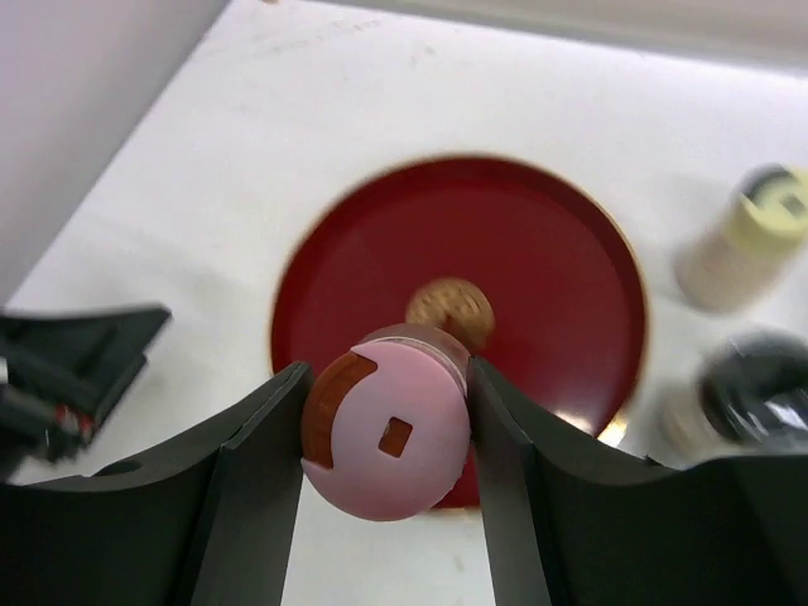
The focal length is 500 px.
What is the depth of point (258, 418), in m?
0.098
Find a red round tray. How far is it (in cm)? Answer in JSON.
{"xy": [530, 241], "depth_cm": 42.4}
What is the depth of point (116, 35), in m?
0.593
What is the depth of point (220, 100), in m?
0.579
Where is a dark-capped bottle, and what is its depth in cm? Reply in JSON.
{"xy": [758, 395], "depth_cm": 24.8}
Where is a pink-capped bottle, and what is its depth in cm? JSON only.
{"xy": [393, 442], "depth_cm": 12.1}
